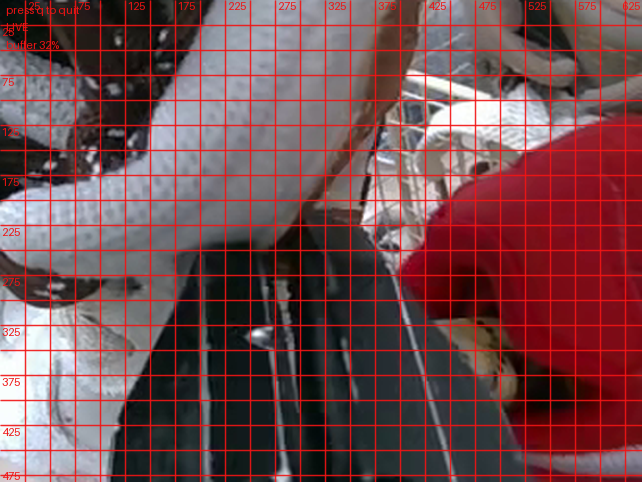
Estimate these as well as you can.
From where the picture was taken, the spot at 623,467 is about 5.8 in away.
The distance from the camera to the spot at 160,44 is 3.0 in.
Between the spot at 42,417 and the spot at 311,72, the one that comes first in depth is the spot at 311,72.
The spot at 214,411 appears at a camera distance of 2.4 in.
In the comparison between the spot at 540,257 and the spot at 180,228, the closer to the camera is the spot at 180,228.
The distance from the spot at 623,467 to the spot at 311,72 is 4.4 in.
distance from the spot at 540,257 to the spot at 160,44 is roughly 3.3 in
